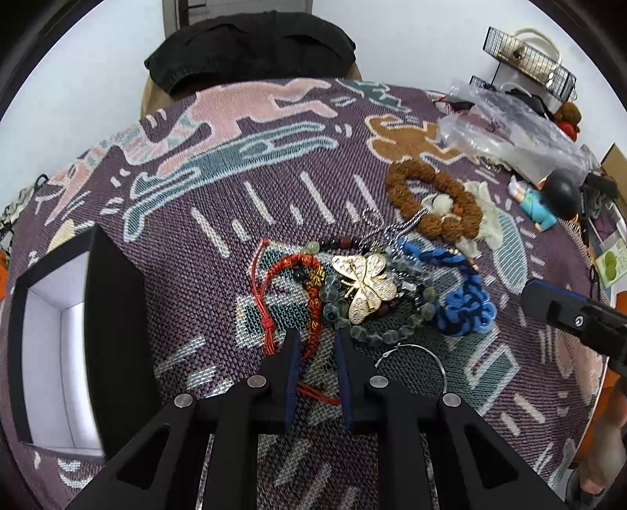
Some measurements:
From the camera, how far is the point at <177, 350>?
approximately 11.9 cm

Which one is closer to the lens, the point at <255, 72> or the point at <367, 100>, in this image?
the point at <367, 100>

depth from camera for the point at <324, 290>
approximately 13.4 cm

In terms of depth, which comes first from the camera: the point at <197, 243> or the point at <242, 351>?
the point at <242, 351>

